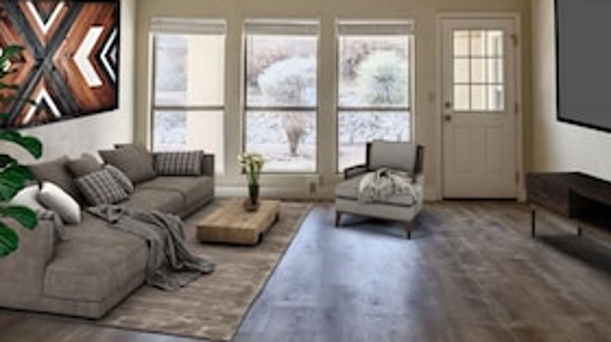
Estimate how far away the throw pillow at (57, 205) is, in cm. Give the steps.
Opposite edges: (39, 186), (81, 221)
True size ≈ 35.1 cm
Size in the image = √((81 − 39)² + (221 − 186)²) = 55 px
Focal length ≈ 540 px
Depth = focal length × true size / size in the image = 540 × 35.1 / 55 = 344.6 cm
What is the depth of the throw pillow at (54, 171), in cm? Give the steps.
Opposite edges: (32, 173), (70, 173)
True size ≈ 29.0 cm
Size in the image = 70 − 32 = 38 px
Depth = focal length × true size / size in the image = 540 × 29.0 / 38 = 412.1 cm
